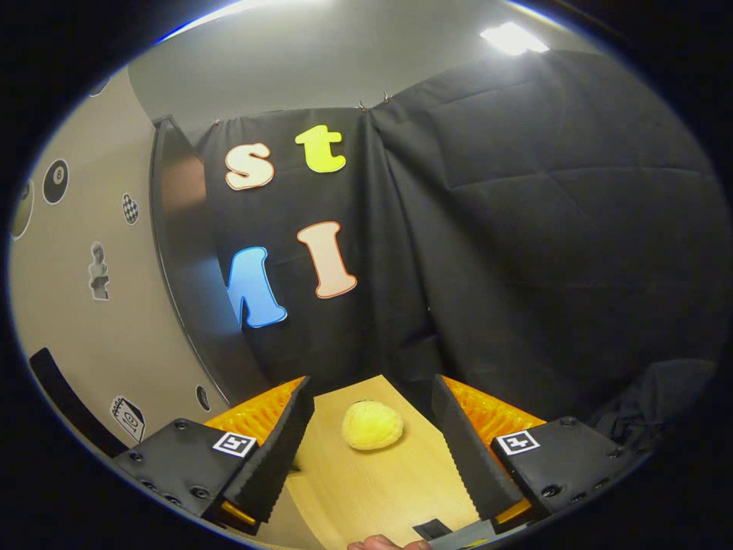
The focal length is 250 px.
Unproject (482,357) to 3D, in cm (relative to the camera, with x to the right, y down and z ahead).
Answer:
(42.1, 33.8, 76.7)

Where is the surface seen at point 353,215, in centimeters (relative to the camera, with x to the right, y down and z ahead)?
(-5.1, -26.8, 95.1)

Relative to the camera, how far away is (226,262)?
746 mm

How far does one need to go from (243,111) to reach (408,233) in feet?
3.240

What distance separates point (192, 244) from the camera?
1.259 feet

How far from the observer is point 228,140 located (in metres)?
0.735

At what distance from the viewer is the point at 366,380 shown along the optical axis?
942mm

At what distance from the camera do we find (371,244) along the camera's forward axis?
958 millimetres

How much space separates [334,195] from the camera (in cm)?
92.8

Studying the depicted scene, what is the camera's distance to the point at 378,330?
0.972 m

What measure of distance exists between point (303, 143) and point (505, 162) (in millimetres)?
790

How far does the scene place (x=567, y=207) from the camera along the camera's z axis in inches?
19.19

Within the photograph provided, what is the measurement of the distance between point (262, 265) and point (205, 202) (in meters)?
0.337

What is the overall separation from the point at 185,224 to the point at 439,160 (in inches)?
31.24

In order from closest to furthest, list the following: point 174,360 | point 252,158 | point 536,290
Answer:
point 174,360
point 536,290
point 252,158

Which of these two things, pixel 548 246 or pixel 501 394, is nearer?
pixel 548 246

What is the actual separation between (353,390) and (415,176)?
3.074 feet

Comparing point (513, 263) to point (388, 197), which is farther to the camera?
point (388, 197)

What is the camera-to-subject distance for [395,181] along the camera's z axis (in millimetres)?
903

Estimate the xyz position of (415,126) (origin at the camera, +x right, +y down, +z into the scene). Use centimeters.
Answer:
(19.2, -67.6, 79.8)

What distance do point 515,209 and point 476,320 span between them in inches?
17.18

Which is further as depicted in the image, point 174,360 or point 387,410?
point 387,410

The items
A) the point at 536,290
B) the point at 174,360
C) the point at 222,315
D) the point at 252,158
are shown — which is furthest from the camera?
the point at 252,158
